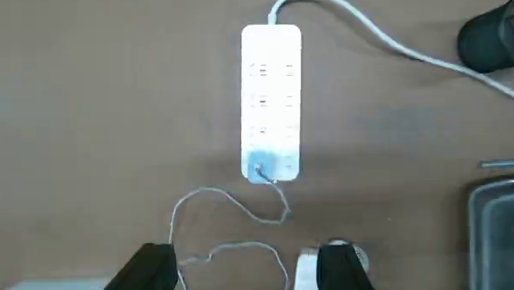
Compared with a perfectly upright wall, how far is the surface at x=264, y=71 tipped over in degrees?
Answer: 88°
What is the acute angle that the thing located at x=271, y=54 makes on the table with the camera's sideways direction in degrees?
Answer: 90°
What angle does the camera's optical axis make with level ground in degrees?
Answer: 83°
